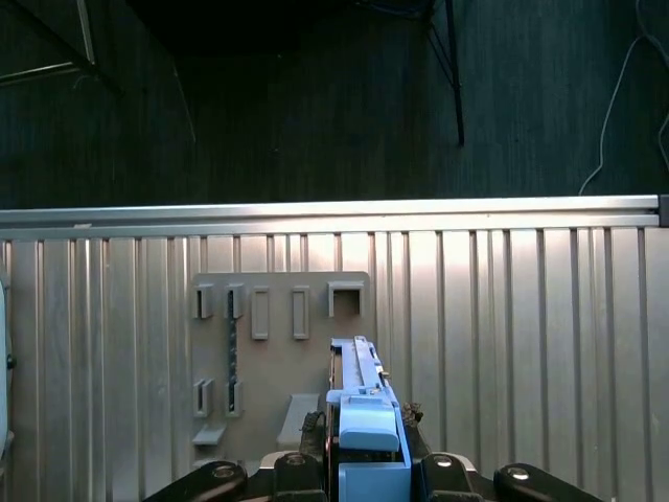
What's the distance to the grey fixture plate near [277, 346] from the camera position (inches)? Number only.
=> 18.6
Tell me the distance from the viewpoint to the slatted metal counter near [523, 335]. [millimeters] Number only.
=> 478
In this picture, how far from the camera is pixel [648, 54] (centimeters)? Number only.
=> 128.1
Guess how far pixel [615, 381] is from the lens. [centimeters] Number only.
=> 47.7
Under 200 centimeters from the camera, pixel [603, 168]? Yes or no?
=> Yes
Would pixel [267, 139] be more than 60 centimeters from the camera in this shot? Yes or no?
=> Yes
